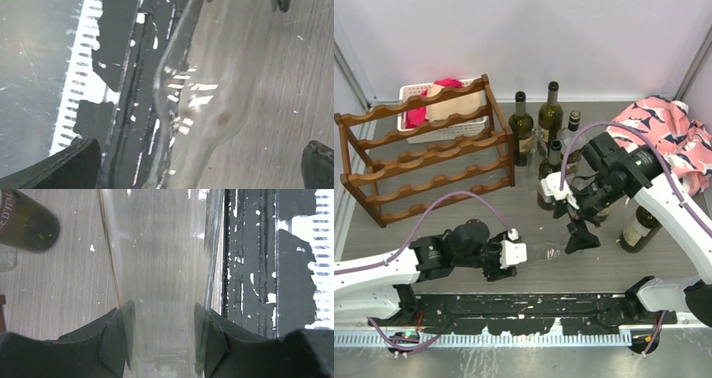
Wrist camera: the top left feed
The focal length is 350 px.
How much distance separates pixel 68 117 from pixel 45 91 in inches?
1.71

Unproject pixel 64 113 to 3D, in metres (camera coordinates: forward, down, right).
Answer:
(0.426, 0.022, -0.118)

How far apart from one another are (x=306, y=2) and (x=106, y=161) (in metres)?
0.282

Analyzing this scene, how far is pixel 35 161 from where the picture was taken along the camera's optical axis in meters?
0.434

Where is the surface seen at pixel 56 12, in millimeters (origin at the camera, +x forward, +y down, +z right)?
(432, -96, -128)

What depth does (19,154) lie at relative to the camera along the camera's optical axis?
0.439 metres

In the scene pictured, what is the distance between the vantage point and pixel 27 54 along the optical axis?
1.443 feet

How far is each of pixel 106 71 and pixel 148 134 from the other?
8.7cm

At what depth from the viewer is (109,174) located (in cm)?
40.9

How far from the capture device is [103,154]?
1.343ft

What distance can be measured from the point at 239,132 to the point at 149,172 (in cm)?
11.1

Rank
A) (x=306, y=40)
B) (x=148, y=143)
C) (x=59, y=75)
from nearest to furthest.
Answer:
(x=306, y=40)
(x=148, y=143)
(x=59, y=75)

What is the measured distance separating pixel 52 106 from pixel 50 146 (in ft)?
0.154

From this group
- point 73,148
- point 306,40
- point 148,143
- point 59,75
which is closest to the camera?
point 73,148

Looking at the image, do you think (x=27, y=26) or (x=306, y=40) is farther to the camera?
(x=27, y=26)

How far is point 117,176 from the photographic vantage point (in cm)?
40.7

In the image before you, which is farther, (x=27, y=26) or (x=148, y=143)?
(x=27, y=26)

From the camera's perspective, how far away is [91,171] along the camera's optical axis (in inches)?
5.71

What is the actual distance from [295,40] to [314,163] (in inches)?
10.33

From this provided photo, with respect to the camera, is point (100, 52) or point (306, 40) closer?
point (306, 40)

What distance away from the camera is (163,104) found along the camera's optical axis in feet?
1.310

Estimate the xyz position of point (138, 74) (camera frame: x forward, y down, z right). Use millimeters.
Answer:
(406, -22, -31)

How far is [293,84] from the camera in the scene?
361mm
